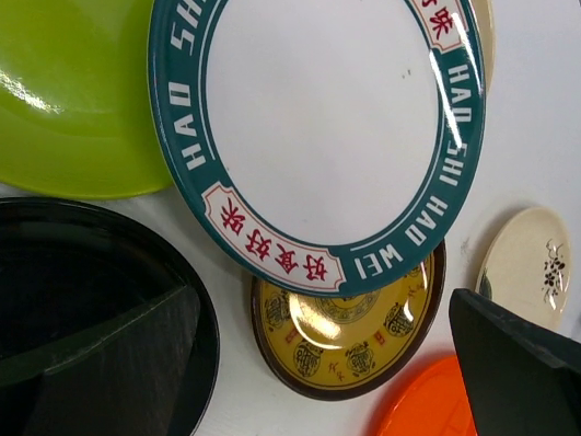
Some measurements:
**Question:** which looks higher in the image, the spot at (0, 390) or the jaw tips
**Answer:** the jaw tips

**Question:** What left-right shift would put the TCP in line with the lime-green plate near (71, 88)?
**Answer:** 10.6 cm left

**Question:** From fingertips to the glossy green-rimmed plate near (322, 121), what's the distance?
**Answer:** 11.3 cm

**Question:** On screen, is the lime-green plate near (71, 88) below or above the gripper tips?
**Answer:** above

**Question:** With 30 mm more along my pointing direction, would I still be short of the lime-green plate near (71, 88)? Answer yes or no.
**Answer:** yes

